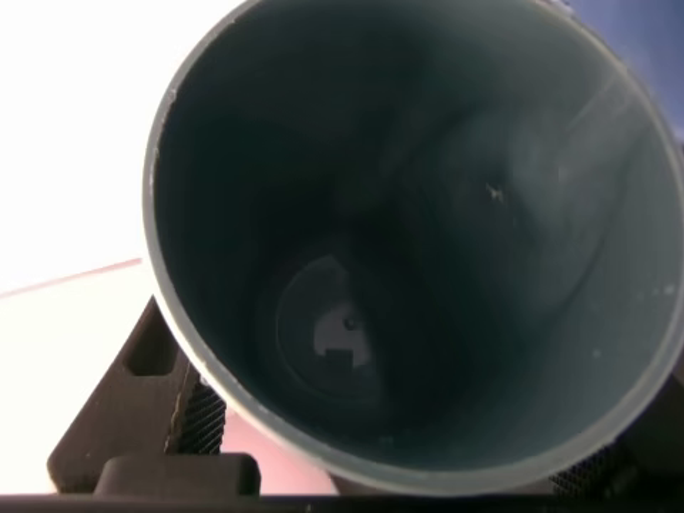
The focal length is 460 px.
Input: Estimate how far from the lens the spot at [215, 476] is.
Output: 6.4cm.
Input: What is the depth value of the spot at [626, 232]?
Output: 7.4cm.
Input: Depth estimate for the spot at [523, 257], please.
Output: 9.9cm.
